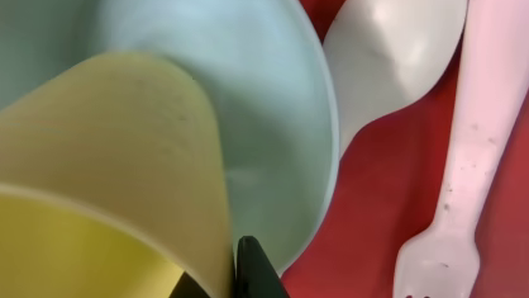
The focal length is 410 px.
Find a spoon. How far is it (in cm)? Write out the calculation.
Pixel: (399, 28)
Opposite edges: (343, 7), (434, 83)
Apparent span = sqrt((434 - 343)^2 + (83 - 7)^2) = 119 px
Real span: about 3.5 cm
Depth = focal length * real span / apparent span = 410 * 3.5 / 119 = 12.1 cm
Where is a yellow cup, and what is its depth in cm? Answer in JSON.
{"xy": [68, 169], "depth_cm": 6.6}
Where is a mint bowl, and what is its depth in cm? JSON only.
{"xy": [206, 4], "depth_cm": 13.1}
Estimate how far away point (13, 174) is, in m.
0.06
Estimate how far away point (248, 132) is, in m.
0.14
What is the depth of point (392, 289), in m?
0.15
